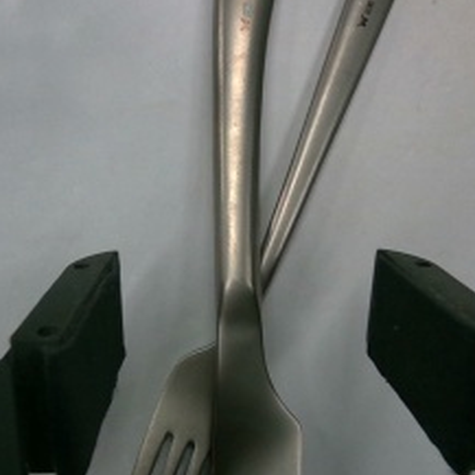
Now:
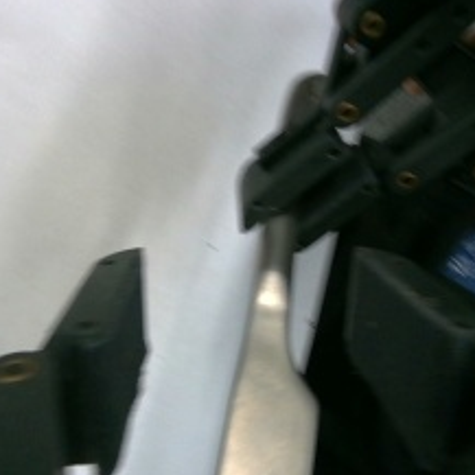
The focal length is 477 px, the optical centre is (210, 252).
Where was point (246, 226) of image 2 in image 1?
moved
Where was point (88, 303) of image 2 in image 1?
on the gripper
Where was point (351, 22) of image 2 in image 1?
moved
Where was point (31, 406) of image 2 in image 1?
on the gripper
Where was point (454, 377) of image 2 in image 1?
on the gripper
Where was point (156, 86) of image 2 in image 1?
out of view
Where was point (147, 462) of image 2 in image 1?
out of view
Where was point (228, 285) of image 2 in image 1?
out of view
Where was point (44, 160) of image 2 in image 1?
out of view
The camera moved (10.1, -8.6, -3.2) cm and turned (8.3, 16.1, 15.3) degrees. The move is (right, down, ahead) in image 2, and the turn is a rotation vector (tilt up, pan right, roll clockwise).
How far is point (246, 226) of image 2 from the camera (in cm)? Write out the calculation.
Same point in image 1: it moved, so can't triangulate
Estimated depth: about 15.6 cm
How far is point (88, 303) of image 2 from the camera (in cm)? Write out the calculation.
Same point in image 1: it moves with the camera, so can't triangulate
Estimated depth: about 8.4 cm
